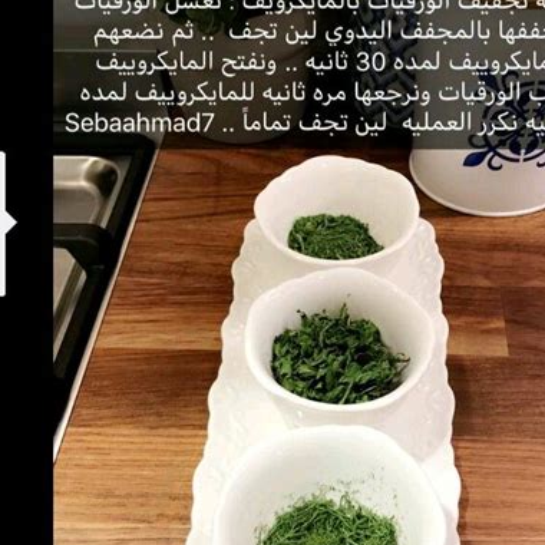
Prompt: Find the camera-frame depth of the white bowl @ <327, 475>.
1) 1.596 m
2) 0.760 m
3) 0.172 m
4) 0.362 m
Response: 2

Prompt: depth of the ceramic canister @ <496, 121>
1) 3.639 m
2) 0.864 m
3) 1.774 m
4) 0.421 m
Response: 2

